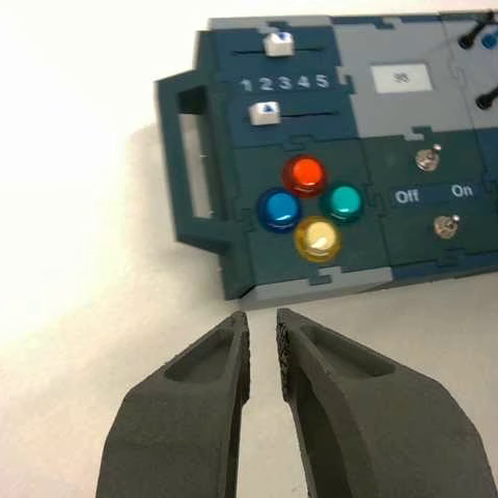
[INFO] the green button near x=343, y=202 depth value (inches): 12
